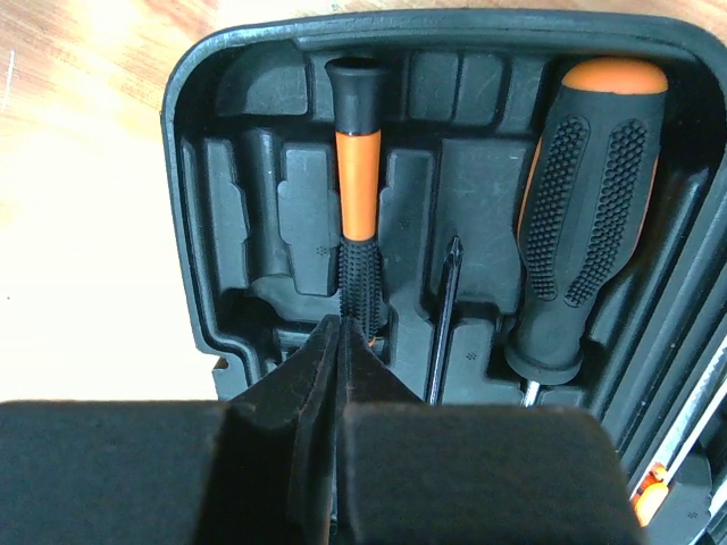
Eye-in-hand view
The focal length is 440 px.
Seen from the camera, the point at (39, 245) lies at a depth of 18.0 cm.
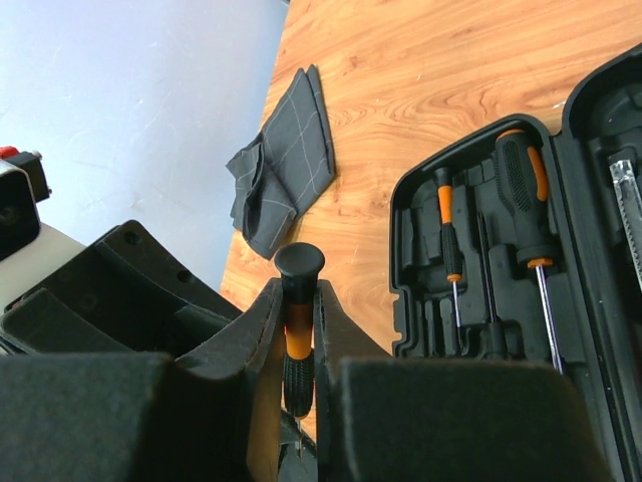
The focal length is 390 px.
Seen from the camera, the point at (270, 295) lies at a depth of 12.4 cm.
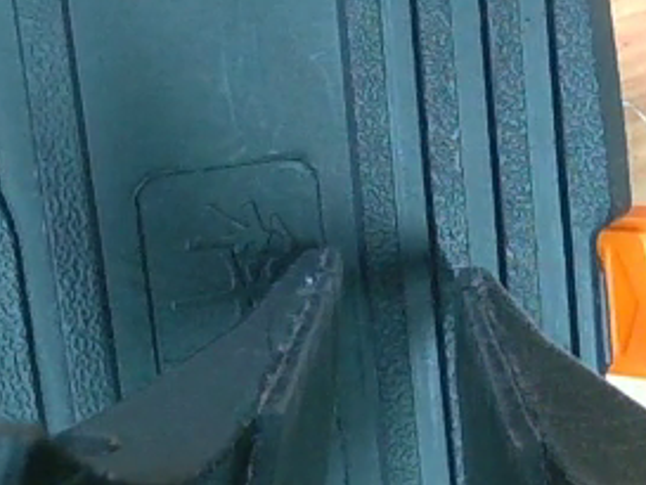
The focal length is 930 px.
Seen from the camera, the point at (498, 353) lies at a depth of 10.2 cm.
